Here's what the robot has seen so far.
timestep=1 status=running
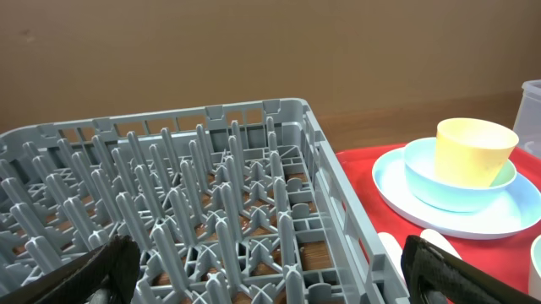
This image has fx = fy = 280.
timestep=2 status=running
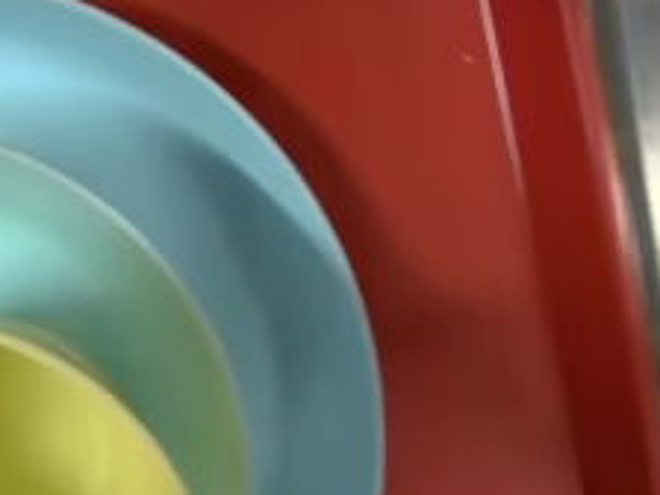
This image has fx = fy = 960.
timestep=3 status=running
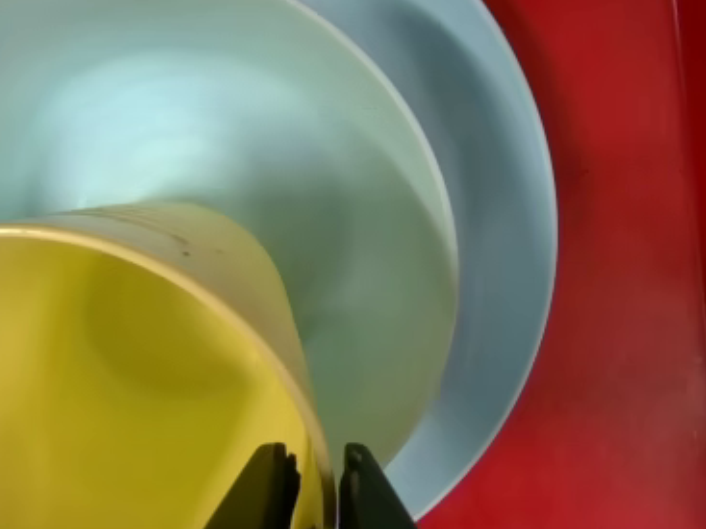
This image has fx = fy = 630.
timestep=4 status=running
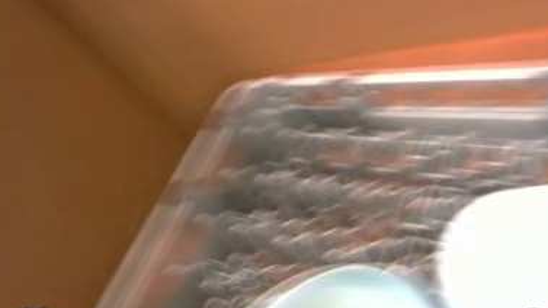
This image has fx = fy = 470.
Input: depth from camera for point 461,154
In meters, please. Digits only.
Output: 0.424
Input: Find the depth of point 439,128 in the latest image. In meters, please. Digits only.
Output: 0.443
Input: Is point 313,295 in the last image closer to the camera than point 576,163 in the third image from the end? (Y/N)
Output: N.
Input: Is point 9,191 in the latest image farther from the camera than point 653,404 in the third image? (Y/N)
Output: Y.
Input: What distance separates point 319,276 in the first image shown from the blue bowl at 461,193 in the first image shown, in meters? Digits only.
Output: 0.187
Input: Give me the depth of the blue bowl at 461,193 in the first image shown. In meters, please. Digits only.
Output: 0.305
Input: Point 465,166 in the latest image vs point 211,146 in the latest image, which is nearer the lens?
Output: point 465,166 in the latest image
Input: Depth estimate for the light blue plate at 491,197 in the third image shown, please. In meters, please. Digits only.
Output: 0.157
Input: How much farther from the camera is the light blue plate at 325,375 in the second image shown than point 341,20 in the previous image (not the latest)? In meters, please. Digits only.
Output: 0.045
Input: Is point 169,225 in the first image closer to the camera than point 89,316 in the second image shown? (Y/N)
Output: N.
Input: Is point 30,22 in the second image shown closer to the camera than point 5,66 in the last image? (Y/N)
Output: Y.
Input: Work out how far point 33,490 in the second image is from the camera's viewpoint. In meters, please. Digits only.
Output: 0.185
